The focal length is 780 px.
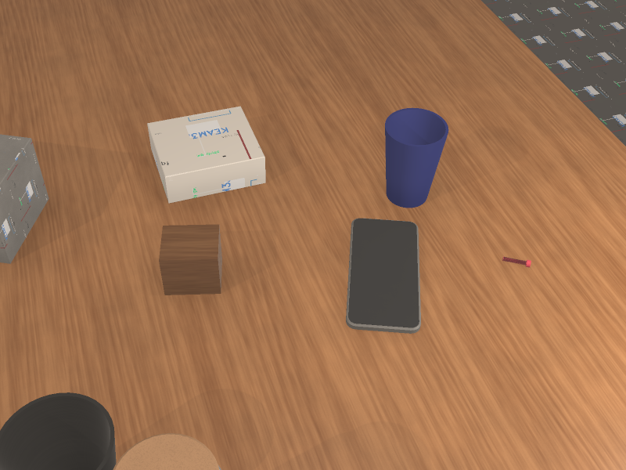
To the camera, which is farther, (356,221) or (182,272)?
(356,221)

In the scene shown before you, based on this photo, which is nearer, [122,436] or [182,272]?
[122,436]

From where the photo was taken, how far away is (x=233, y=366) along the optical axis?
0.729m

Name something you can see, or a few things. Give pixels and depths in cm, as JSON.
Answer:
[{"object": "box", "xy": [206, 153], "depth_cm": 88.5}, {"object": "phone", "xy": [383, 276], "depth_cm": 80.3}]

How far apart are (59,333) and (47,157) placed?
273 millimetres

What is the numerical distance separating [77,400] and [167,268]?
20.1 cm

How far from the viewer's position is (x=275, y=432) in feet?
2.238

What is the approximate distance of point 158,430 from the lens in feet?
2.232

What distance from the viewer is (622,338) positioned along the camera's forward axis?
764 mm

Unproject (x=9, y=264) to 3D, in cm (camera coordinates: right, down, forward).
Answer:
(-31.7, 3.1, 81.3)

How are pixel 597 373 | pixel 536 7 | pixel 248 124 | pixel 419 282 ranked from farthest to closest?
pixel 536 7 > pixel 248 124 > pixel 419 282 > pixel 597 373

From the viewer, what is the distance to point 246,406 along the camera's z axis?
700 mm

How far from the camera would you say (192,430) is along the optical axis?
68.1 centimetres

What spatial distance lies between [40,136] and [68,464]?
474 mm

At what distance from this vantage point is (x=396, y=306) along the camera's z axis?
77.5 cm

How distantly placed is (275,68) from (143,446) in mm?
682

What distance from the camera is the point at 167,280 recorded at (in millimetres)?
773

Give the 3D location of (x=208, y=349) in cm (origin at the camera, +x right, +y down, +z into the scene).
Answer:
(-10.0, 10.9, 74.3)
